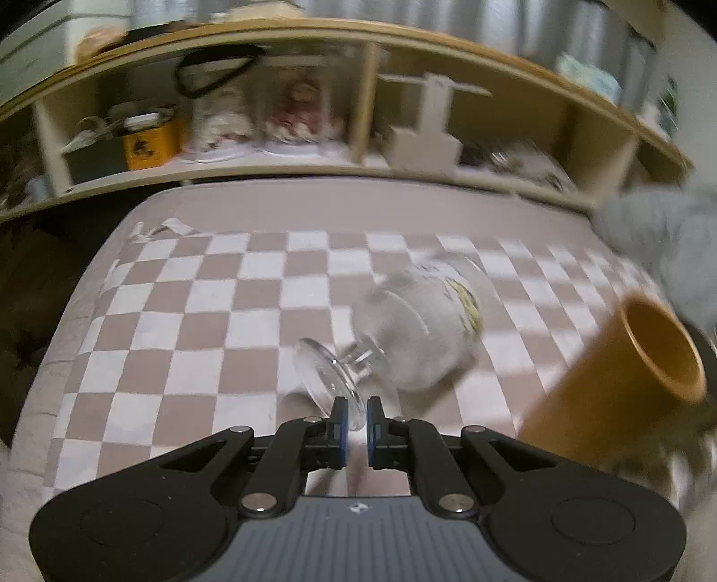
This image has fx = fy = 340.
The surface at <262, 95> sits 551 mm from the camera.
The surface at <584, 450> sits 146 mm from the camera.
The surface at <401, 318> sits 175 mm from the camera.
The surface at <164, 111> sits 531 mm from the camera.
